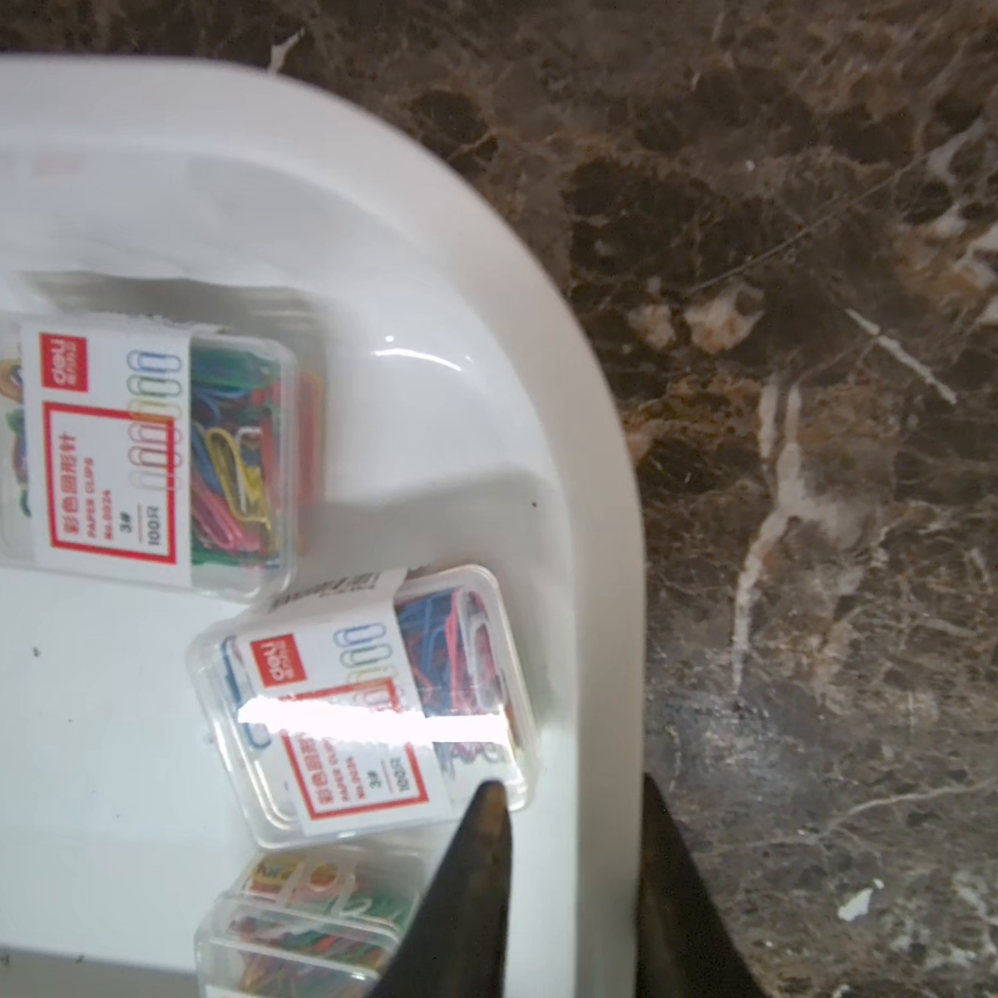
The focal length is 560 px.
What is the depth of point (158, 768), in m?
0.155
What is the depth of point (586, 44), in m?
0.115
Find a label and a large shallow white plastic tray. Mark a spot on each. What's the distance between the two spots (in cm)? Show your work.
Label: pixel (107, 386), depth: about 11.0 cm
Large shallow white plastic tray: pixel (2, 798), depth: about 16.3 cm
Offset in the image plane: about 12.7 cm
Depth offset = 16.3 - 11.0 = 5.3 cm
Straight-line distance = sqrt(offset in the image plane^2 + depth offset^2) = sqrt(12.7^2 + 5.3^2) = 13.8 cm
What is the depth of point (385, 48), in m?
0.119
